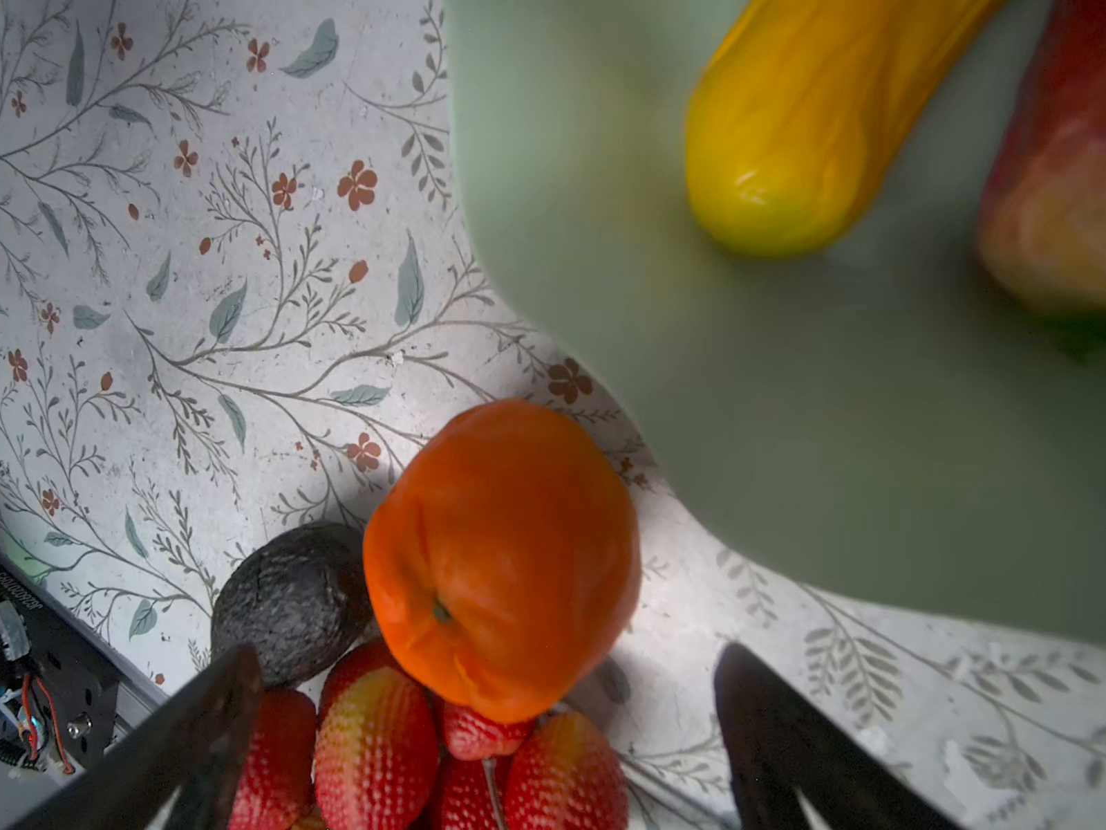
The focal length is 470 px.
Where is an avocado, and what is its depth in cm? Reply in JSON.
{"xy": [294, 600], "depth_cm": 15.0}
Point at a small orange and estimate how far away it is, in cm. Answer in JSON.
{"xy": [501, 534], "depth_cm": 9.8}
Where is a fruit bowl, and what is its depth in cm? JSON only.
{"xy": [879, 430], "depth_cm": 10.0}
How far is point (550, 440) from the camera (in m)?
0.113
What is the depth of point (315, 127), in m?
0.178
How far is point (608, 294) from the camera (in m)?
0.098
